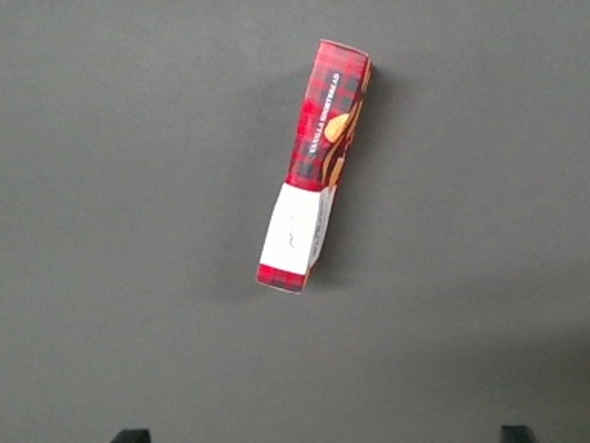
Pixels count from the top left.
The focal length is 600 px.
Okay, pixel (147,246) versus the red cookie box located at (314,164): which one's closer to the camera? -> red cookie box located at (314,164)
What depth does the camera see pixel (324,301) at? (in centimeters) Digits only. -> 61.6
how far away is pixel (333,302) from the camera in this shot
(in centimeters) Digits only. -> 61.5
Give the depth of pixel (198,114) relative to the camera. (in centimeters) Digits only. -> 60.6
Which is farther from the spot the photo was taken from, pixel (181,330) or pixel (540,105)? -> pixel (181,330)
